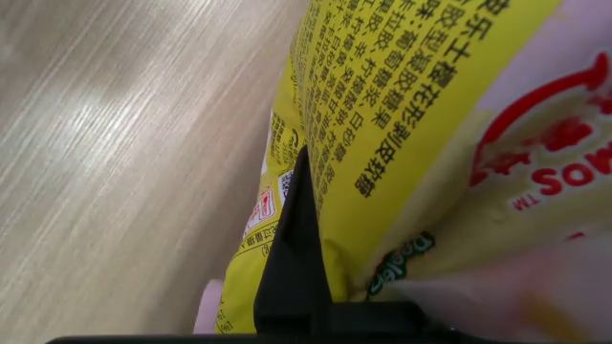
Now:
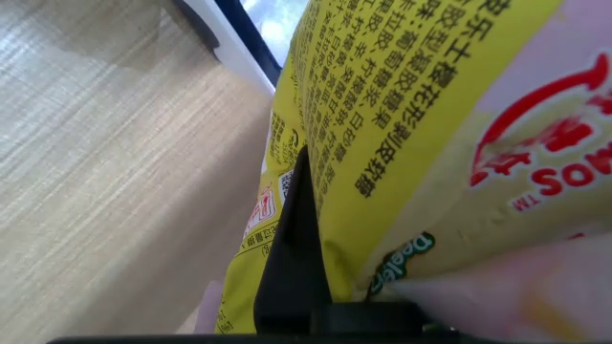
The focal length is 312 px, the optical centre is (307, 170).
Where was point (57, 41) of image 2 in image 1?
out of view
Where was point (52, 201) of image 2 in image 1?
[203, 79]
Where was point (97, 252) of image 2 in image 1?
[230, 132]
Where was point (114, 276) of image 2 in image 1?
[242, 161]
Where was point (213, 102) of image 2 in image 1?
[283, 14]
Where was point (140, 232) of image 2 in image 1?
[253, 122]
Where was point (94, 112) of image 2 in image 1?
[218, 14]
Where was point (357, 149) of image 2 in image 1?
moved
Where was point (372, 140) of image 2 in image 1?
moved
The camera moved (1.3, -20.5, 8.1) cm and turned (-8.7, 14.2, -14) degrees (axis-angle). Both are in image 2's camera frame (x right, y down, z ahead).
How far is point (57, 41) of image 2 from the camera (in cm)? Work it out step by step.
Match in image 1: out of view, so can't triangulate
Depth by eye ≈ 15.9 cm
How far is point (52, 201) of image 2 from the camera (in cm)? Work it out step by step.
Match in image 1: (203, 79)
Lens distortion: small
Without the rotation = (203, 79) rotated by (8.7, -14.2, 14) degrees = (135, -28)
Shift in y = -28 - 201 = -229 px
Pixels from centre = -28 - 170 = -198 px
Depth = (focal length · move down - pixels from centre · move ahead) / shift = (312 · (-20.5) - (-198) · 8.1) / (-229) = (-6396 - (-1603.8)) / (-229) = -4792.2 / (-229) = 20.9 cm
